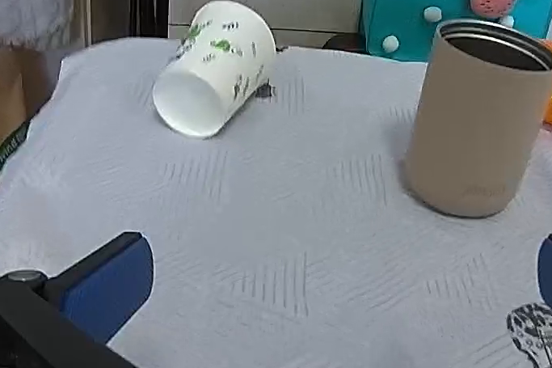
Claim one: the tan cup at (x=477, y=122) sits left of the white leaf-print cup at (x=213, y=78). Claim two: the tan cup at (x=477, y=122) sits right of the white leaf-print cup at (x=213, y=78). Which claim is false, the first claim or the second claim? The first claim.
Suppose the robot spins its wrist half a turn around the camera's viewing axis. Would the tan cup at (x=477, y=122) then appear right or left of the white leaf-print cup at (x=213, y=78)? Left.
